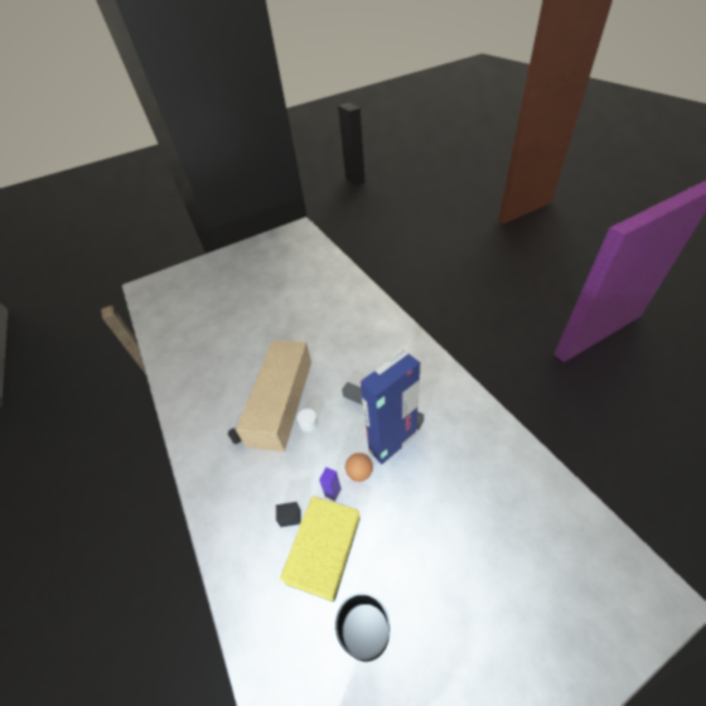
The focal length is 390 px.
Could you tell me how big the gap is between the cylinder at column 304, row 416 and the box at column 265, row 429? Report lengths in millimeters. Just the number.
11

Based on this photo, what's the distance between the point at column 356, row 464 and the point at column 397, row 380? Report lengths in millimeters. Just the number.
162

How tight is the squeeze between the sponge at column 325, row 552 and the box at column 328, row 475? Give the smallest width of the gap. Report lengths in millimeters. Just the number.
10

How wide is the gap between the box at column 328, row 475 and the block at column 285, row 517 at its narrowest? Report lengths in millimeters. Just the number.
39

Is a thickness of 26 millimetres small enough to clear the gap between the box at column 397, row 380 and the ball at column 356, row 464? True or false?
false

